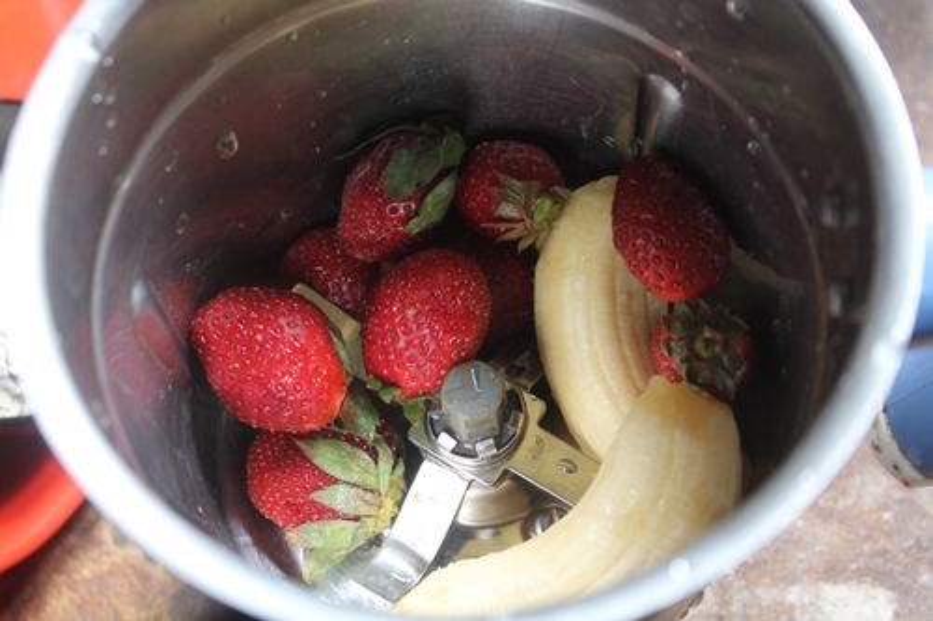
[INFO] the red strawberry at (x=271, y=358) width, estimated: 1.2 inches
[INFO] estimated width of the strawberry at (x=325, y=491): 1.4 inches
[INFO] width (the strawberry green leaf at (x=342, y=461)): 0.3 inches
